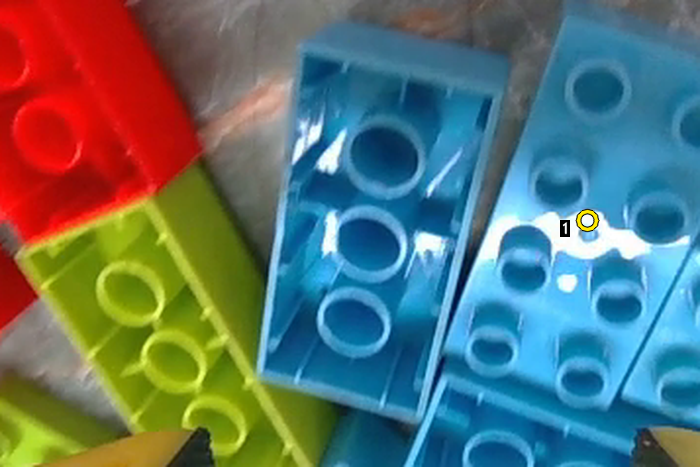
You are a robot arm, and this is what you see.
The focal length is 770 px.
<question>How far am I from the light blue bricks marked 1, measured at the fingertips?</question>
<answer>Approx. 46mm</answer>
